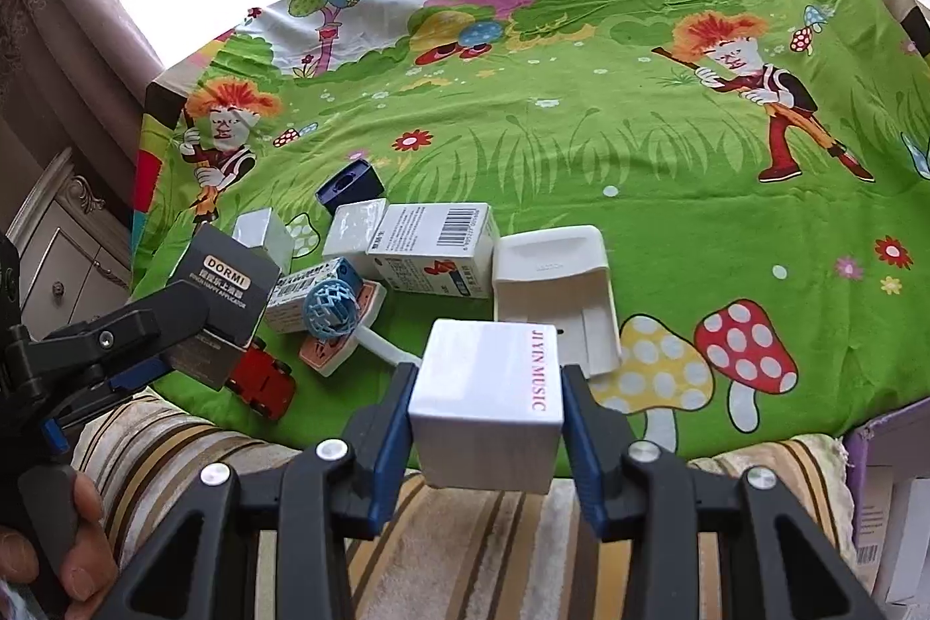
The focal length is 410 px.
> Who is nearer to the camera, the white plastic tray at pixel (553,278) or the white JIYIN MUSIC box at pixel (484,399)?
white JIYIN MUSIC box
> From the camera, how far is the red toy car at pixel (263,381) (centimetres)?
21.2
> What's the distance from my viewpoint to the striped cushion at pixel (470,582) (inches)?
4.0
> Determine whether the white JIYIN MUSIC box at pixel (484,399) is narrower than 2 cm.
no
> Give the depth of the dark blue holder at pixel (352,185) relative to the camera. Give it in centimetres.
29.7
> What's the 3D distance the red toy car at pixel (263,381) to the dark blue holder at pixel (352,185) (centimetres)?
16.1
